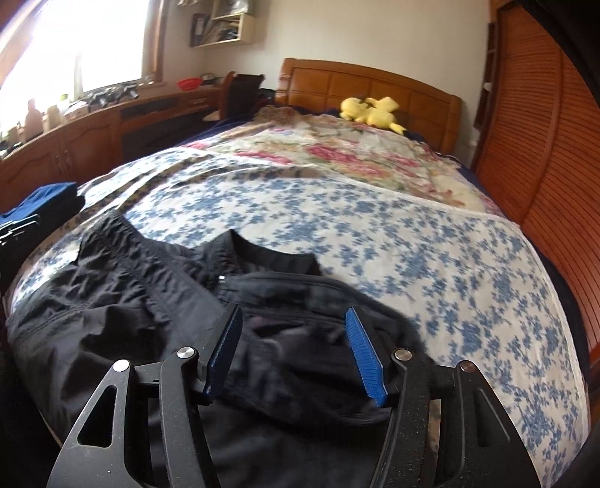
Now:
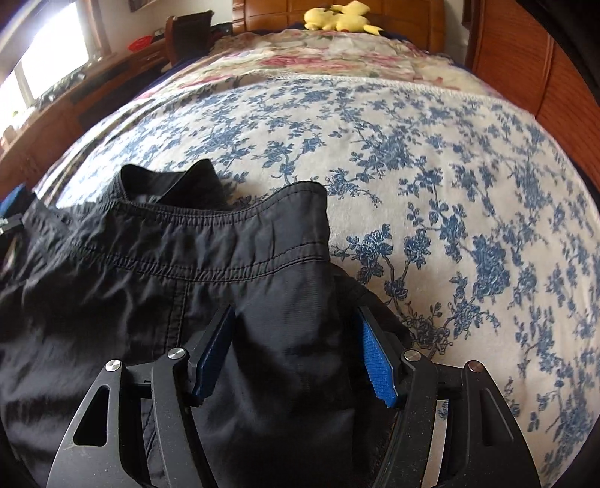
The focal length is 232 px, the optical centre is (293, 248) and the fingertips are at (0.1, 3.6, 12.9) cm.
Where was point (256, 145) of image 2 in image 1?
[332, 246]
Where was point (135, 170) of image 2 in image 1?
[237, 237]
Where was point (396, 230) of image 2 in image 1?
[421, 316]
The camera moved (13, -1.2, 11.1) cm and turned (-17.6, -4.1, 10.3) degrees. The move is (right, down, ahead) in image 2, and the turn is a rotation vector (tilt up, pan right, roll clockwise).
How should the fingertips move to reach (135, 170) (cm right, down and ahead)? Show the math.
Same point in image 1: (237, 237)
Lens distortion: too large to triangulate
Depth by eye ≈ 23.1 cm
Right of the camera ≈ -20.1 cm
Down from the camera ≈ -9.9 cm
From the fingertips = (right, down, depth) − fingertips = (-20.1, -9.9, 23.1) − (0.1, 3.6, 12.9) = (-20.2, -13.5, 10.2) cm
Between the fingers? no
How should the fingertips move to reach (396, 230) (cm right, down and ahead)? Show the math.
Same point in image 1: (421, 316)
Lens distortion: too large to triangulate
Depth by eye ≈ 17.5 cm
Right of the camera ≈ 8.4 cm
Down from the camera ≈ -1.5 cm
From the fingertips = (right, down, depth) − fingertips = (8.4, -1.5, 17.5) − (0.1, 3.6, 12.9) = (8.3, -5.1, 4.6) cm
Between the fingers? no
